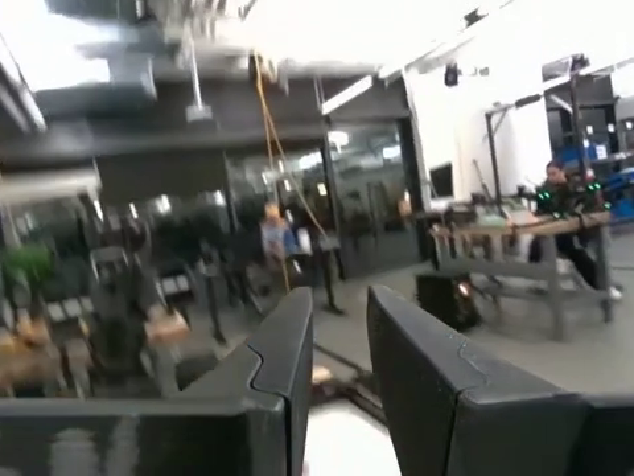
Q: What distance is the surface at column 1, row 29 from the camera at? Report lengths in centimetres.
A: approx. 260.5 centimetres
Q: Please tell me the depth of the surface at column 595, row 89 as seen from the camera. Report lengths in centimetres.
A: approx. 426.7 centimetres
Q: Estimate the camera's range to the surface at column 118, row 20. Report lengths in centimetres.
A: approx. 289.6 centimetres
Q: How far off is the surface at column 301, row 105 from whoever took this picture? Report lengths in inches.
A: approx. 149.6 inches
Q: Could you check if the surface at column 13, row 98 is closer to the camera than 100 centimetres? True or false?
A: false
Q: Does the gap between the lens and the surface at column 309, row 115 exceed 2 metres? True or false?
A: true
